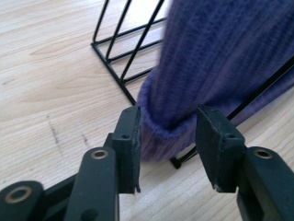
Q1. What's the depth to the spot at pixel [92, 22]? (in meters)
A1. 0.242 m.

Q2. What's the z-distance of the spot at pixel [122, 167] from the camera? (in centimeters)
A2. That's 7.6 cm.

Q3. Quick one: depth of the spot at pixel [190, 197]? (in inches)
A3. Estimated at 6.0 in.

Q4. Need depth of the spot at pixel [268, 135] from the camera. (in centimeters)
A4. 18.4 cm.

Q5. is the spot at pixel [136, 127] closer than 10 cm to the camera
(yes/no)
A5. Yes

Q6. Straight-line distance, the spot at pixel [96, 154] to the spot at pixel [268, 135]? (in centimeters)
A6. Straight line: 17.3 cm.

